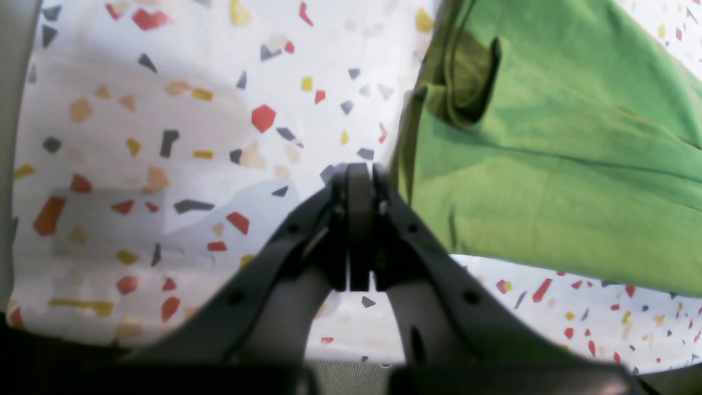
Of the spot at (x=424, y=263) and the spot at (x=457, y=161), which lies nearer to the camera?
spot at (x=424, y=263)
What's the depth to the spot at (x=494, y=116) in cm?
18.1
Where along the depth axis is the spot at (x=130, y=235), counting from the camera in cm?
15.6
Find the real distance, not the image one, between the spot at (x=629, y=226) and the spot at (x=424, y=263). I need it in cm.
25.3
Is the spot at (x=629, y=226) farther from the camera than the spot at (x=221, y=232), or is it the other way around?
spot at (x=629, y=226)
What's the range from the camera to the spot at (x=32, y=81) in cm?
13.4
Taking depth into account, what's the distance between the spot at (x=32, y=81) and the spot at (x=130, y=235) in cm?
8.2
